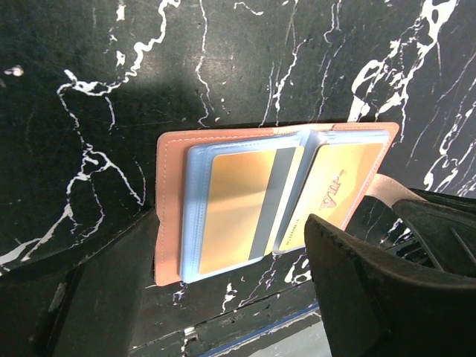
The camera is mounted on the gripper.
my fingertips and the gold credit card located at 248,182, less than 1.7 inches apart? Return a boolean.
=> true
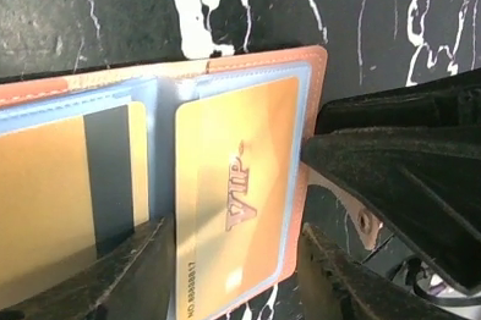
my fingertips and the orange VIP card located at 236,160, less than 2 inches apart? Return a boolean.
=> true
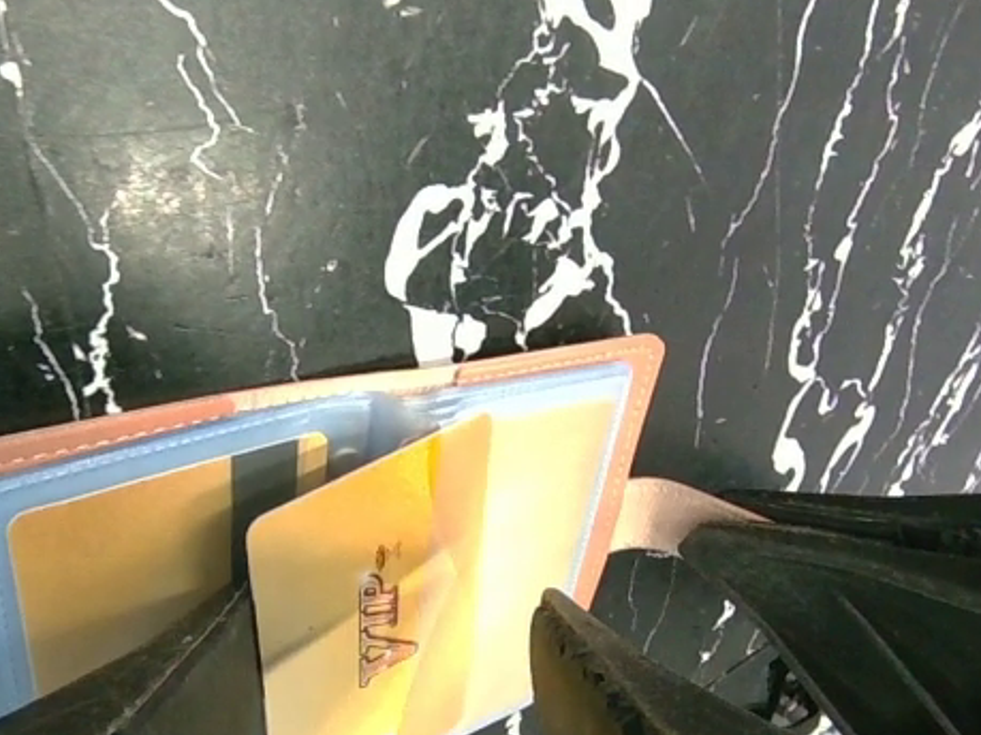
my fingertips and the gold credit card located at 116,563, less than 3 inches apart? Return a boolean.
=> true
